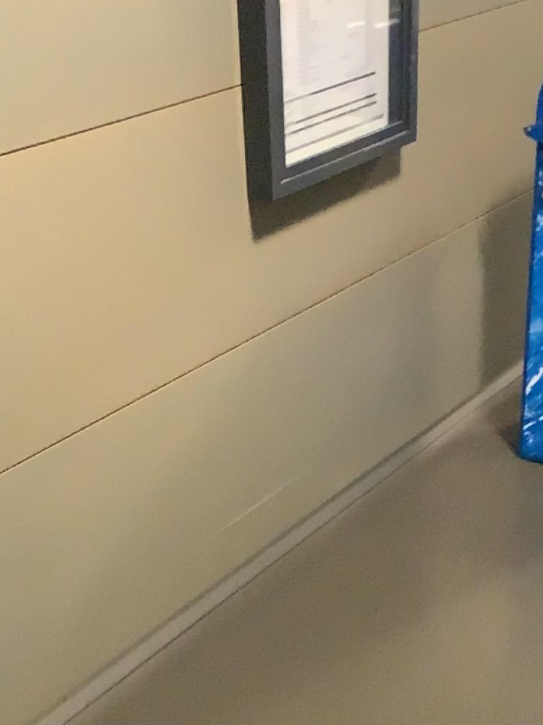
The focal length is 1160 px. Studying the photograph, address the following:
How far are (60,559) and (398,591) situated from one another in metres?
0.83

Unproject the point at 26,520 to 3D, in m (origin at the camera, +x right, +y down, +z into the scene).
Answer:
(-0.42, 0.27, 1.97)

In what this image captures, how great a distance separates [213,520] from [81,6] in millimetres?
1083

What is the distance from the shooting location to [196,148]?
7.04 feet

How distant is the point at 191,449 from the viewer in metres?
2.32

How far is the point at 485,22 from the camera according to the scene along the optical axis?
2.90m

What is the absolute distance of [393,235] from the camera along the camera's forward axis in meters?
2.77

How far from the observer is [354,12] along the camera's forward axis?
94.7 inches

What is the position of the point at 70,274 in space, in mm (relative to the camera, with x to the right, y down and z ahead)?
(-339, -148, 1947)

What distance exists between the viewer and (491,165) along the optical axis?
307 cm

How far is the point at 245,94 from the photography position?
2220mm

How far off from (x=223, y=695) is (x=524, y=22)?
1896 millimetres

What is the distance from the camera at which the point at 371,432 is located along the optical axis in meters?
2.88

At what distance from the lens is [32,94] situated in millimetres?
1797

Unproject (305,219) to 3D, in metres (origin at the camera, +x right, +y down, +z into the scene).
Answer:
(0.07, -0.30, 2.46)
